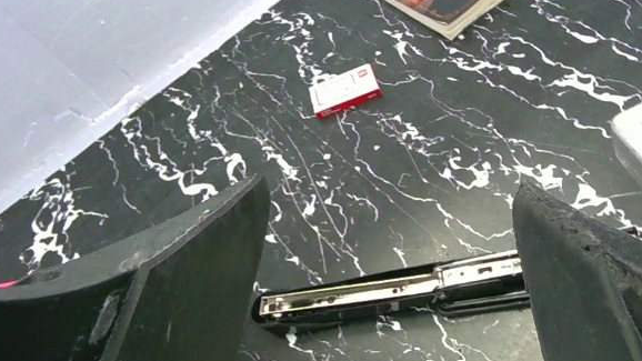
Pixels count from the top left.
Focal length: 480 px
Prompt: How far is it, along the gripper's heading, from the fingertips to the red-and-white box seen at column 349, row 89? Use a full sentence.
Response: Projected onto the approach axis, the distance from the fingertips to the red-and-white box comes to 26.4 cm.

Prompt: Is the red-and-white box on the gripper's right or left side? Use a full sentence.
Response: Compared with the jaws, the red-and-white box is off to the left.

